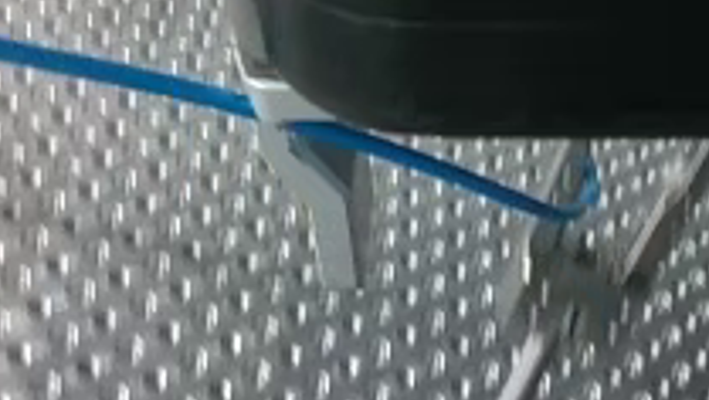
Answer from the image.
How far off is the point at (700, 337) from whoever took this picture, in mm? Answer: 411 millimetres
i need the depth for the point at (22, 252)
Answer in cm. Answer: 36.0 centimetres
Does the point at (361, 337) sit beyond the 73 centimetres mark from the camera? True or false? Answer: false
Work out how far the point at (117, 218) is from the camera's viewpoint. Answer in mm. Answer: 386 millimetres
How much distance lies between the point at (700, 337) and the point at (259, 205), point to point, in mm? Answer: 186 millimetres
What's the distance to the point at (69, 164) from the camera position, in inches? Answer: 15.8 inches
